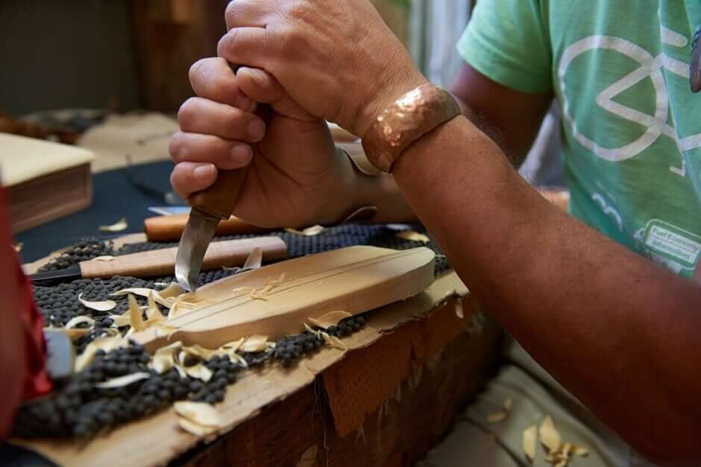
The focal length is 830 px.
Seen from the camera, the curled wood shaving at pixel <123, 380> lies at a depth of 19 inches.
Seen from the camera, the black studded mat at pixel <168, 385> lies at a depth of 20 inches.
